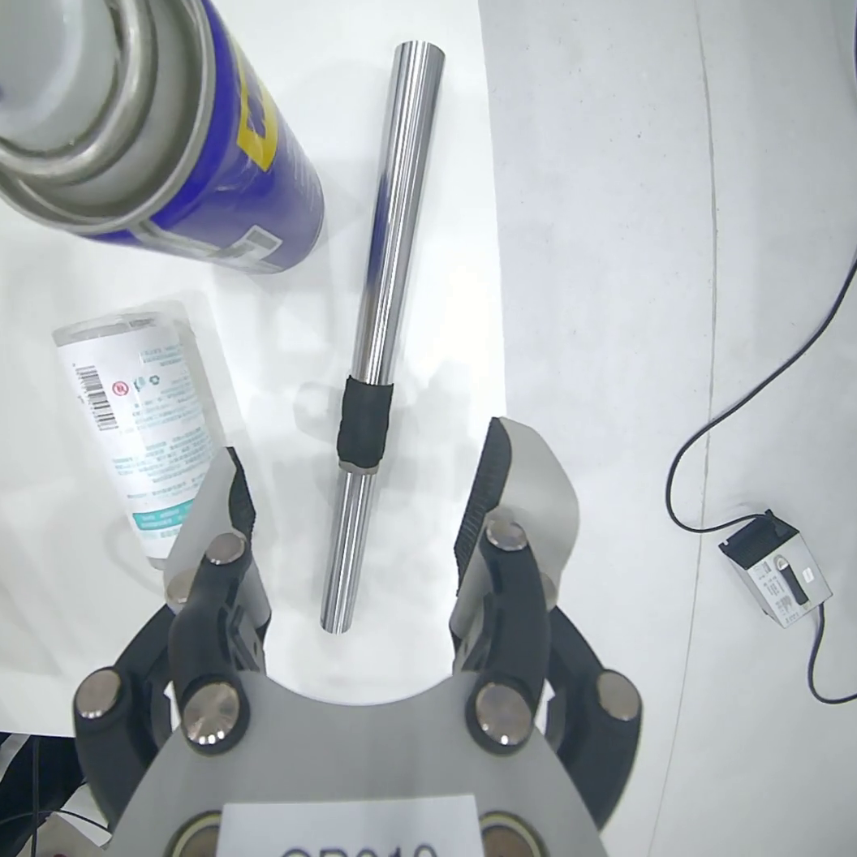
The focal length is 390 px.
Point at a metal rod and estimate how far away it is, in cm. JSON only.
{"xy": [388, 243], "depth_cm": 13.4}
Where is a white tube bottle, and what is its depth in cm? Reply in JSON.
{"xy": [144, 406], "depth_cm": 13.1}
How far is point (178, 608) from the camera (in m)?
0.078
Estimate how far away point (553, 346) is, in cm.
69.7
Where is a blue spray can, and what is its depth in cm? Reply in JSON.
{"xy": [193, 162], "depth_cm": 5.7}
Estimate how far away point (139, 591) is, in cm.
20.4
